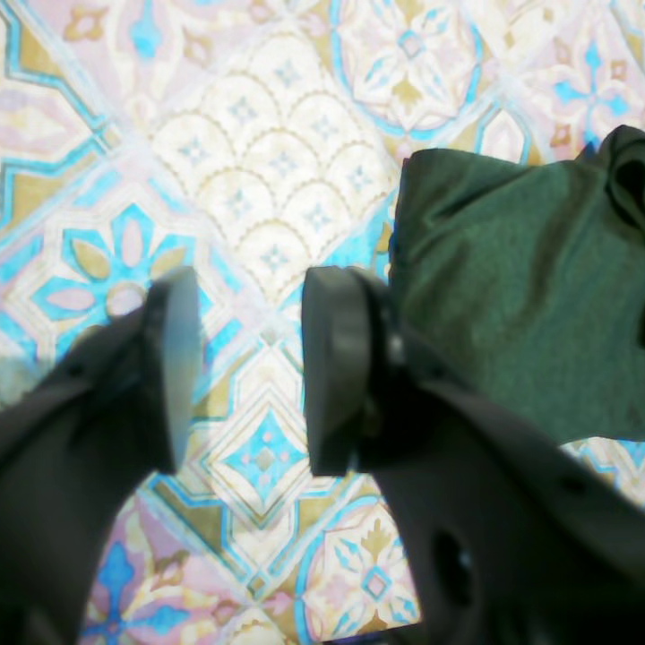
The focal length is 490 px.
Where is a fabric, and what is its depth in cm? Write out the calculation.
Location: (611, 274)
Edge pixels: (611, 133), (611, 437)
Span in the image = 437 - 133 = 304 px
Physical span: about 17.4 cm
Distance = focal length * physical span / span in the image = 490 * 17.4 / 304 = 28.0 cm
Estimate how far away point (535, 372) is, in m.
0.250
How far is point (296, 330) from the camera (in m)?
0.219
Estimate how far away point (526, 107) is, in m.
0.260
